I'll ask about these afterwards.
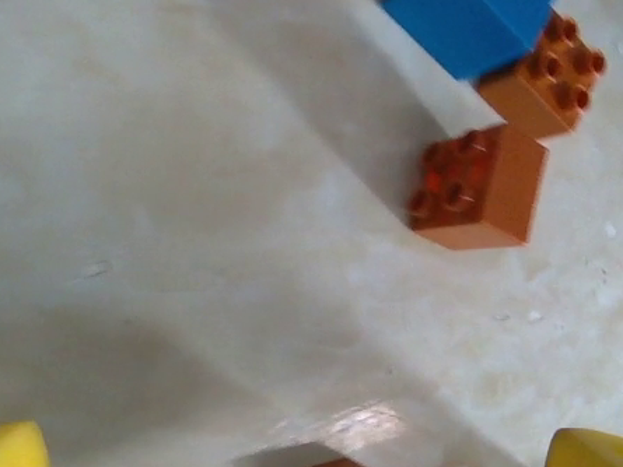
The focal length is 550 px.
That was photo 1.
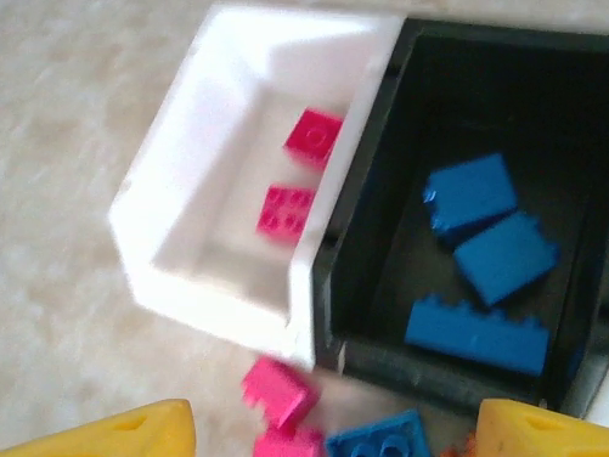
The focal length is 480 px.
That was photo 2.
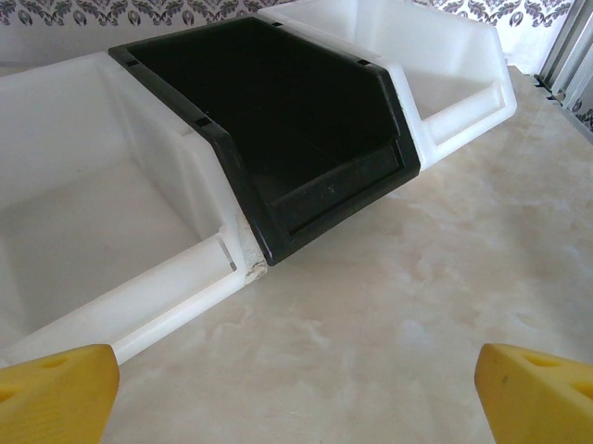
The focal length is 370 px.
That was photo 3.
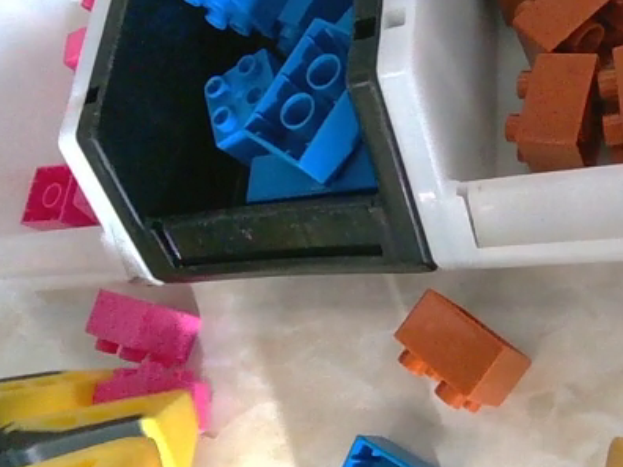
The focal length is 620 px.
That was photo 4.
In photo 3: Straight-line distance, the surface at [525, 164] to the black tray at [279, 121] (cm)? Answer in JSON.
{"answer_cm": 20.2}

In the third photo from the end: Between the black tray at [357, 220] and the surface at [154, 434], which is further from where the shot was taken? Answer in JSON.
{"answer": "black tray at [357, 220]"}

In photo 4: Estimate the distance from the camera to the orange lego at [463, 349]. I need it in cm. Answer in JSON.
{"answer_cm": 17.8}

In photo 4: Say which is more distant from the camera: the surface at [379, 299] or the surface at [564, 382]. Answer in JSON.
{"answer": "surface at [379, 299]"}

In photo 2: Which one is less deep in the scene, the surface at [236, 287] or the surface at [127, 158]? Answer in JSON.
{"answer": "surface at [236, 287]"}

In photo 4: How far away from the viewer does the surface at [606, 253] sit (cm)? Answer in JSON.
{"answer_cm": 16.5}

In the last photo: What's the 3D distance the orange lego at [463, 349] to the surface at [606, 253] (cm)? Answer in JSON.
{"answer_cm": 4.9}

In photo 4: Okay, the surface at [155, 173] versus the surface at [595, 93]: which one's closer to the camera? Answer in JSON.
{"answer": "surface at [595, 93]"}

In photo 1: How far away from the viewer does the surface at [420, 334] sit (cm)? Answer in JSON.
{"answer_cm": 18.0}

